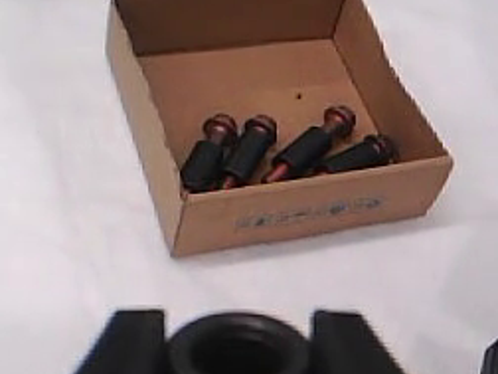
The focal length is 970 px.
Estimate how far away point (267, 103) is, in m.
0.578
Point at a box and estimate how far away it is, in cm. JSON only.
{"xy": [283, 48], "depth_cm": 61.1}
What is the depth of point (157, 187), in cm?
50.6
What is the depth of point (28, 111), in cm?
54.5
